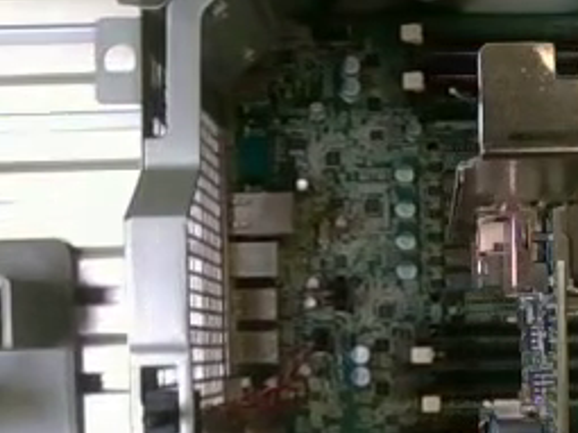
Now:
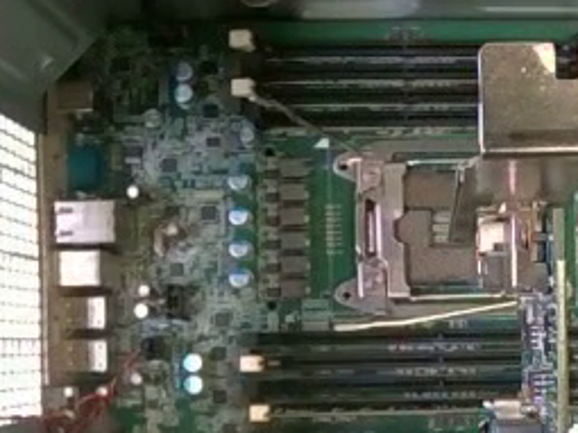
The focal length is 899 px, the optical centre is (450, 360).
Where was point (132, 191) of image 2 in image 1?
[301, 184]
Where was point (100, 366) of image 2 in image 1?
[272, 357]
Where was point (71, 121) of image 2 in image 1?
[239, 113]
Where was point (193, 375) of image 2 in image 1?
[361, 366]
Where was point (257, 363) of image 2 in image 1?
[427, 355]
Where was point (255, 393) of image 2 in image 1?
[425, 384]
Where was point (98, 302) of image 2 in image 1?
[269, 294]
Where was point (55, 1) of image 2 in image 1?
out of view
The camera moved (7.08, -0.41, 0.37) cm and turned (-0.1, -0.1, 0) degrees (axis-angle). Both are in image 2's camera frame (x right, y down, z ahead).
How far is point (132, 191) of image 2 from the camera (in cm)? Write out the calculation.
In image 1: (301, 184)
Lens distortion: small
With the camera's turn undone = (301, 184) rotated by (0.1, 0.1, 0) degrees = (303, 182)
Shift in x = 303 - 132 = 171 px
Pixels from centre = 303 - 450 = -147 px
Depth = (focal length * move right - pixels from centre * move ahead) / shift = (899 * 7.08 - (-147) * 0.37) / 171 = (6364.92 - (-54.39)) / 171 = 6419.31 / 171 = 37.5 cm
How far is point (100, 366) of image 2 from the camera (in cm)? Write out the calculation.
In image 1: (272, 357)
Lens distortion: small
With the camera's turn undone = (272, 357) rotated by (0.1, 0.1, 0) degrees = (274, 355)
Shift in x = 274 - 100 = 174 px
Pixels from centre = 274 - 450 = -176 px
Depth = (focal length * move right - pixels from centre * move ahead) / shift = (899 * 7.08 - (-176) * 0.37) / 174 = (6364.92 - (-65.12)) / 174 = 6430.04 / 174 = 37.0 cm
